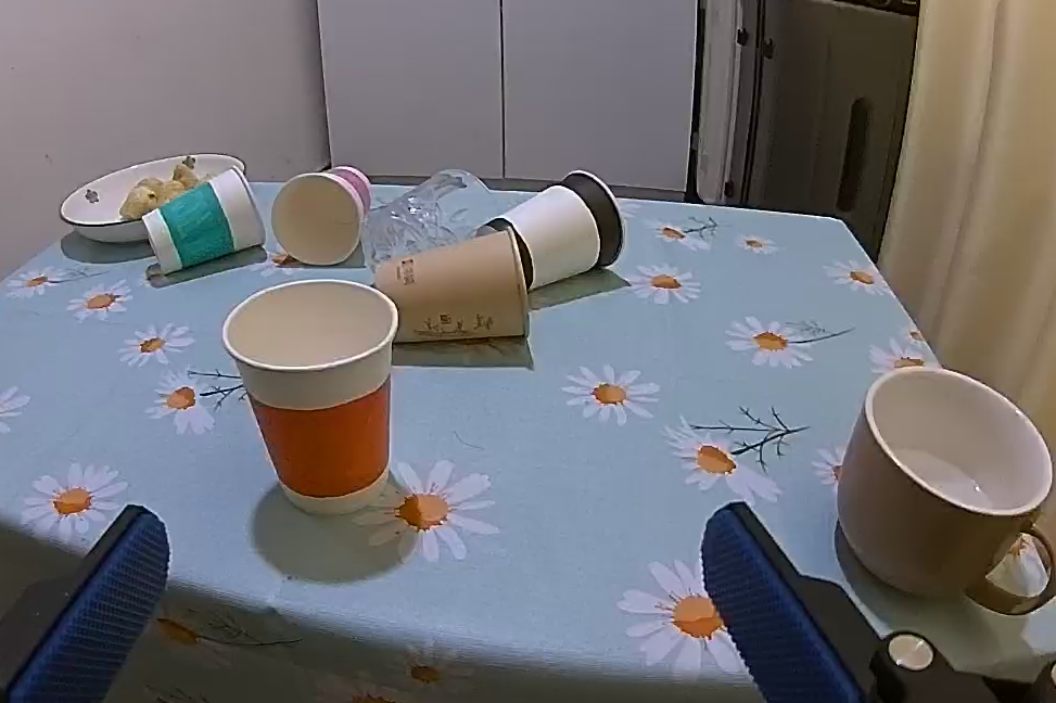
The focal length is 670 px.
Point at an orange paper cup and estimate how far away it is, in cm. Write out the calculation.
Position in the image: (308, 346)
Opposite edges: (298, 505), (313, 280)
Apparent size = sqrt((313 - 298)^2 + (505 - 280)^2) = 225 px
True size ≈ 10.5 cm
Depth = focal length * true size / apparent size = 670 * 10.5 / 225 = 31.3 cm
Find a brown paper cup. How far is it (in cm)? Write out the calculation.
Position in the image: (453, 292)
Opposite edges: (441, 247), (466, 339)
Apparent size = sqrt((466 - 441)^2 + (339 - 247)^2) = 95 px
True size ≈ 5.8 cm
Depth = focal length * true size / apparent size = 670 * 5.8 / 95 = 40.9 cm
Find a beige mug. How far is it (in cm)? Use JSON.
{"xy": [948, 473], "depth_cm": 25.0}
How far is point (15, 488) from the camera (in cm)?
31.4
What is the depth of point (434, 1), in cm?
158.7
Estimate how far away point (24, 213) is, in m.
0.859
